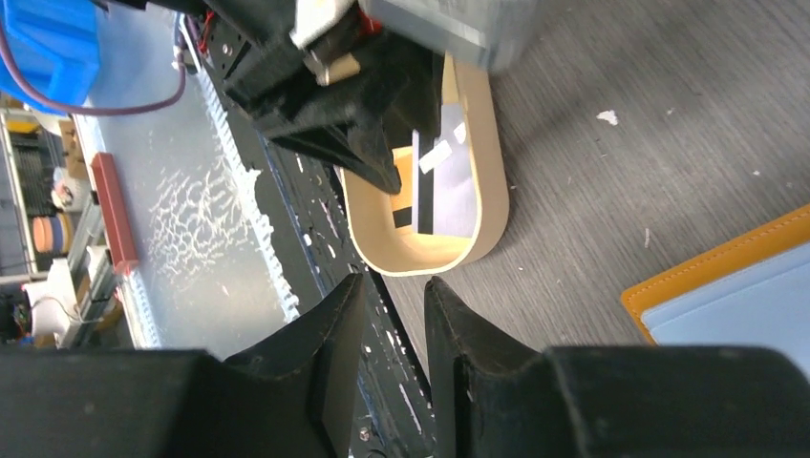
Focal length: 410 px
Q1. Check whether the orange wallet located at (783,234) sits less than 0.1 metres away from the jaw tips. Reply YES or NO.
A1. NO

